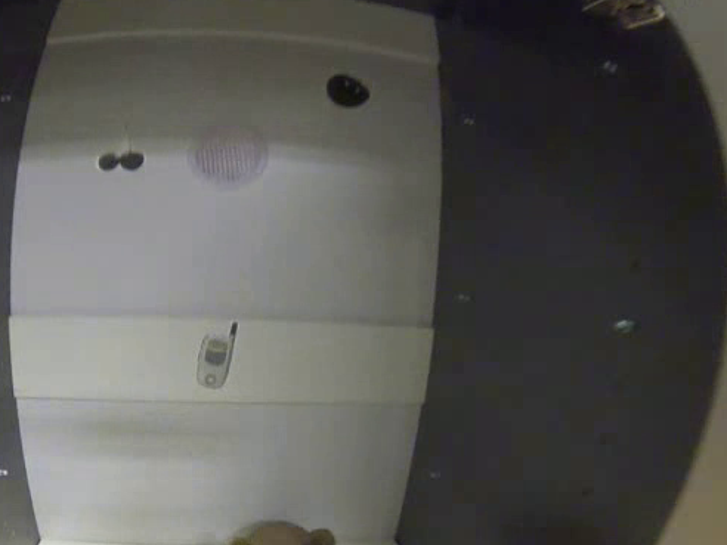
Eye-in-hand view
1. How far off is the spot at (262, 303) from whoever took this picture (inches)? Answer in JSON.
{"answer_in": 14.4}
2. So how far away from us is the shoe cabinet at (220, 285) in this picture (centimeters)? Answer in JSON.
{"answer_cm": 35.7}
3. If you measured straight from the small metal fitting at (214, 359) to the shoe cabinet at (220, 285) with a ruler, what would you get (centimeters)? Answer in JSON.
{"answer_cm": 6.5}
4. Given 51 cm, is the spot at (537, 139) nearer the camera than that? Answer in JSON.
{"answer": true}
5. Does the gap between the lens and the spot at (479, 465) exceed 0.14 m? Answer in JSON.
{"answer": true}
